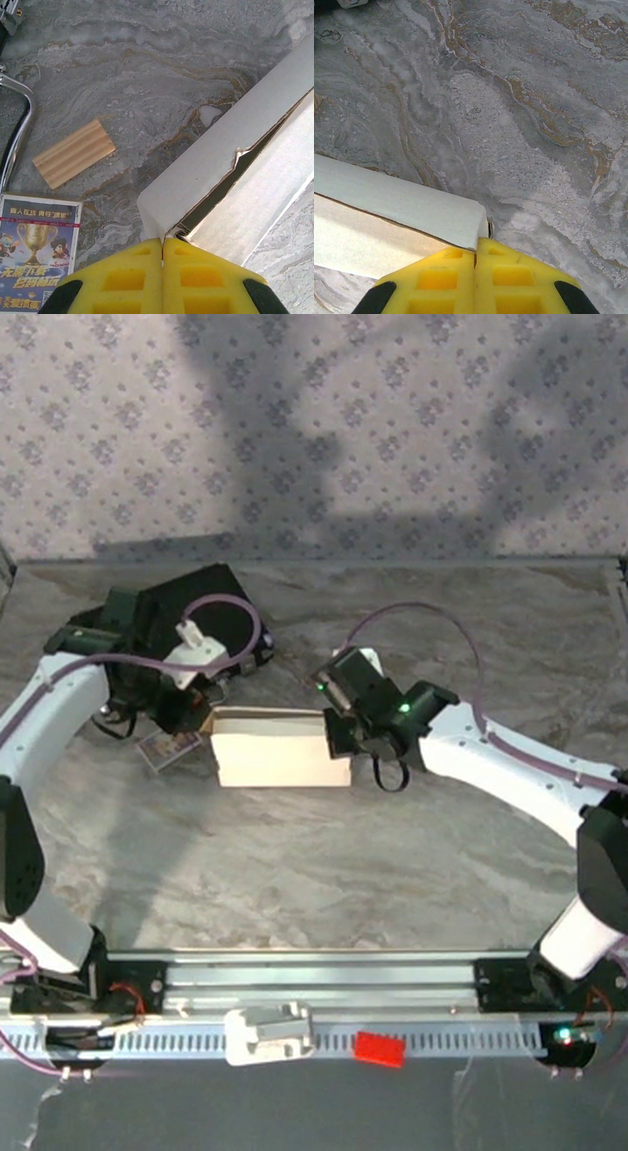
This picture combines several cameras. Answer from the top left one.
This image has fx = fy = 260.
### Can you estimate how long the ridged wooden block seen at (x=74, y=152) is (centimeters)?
About 6 cm.

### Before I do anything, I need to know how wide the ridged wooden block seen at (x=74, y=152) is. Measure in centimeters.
Around 3 cm across.

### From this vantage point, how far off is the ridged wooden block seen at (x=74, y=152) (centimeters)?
20 cm.

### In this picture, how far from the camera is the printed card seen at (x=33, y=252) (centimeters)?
19 cm or so.

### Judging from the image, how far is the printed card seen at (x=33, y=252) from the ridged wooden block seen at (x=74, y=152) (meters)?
Best guess: 0.08 m.

